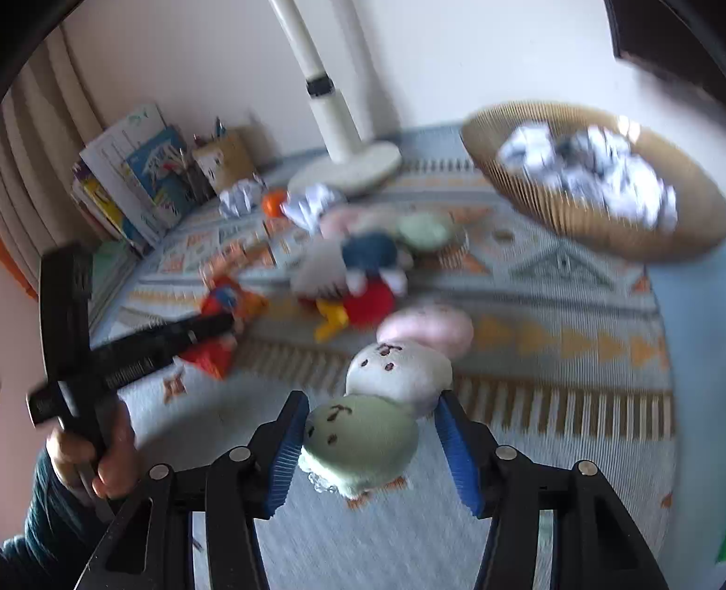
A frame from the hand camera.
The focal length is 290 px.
How far does the camera sit from point [379, 80]?
366 millimeters
How far would I have to move to get from point [324, 359] to point [251, 393] in a straight line?
62 millimeters
How far away from the viewer does point [454, 239] sit?
235 millimeters
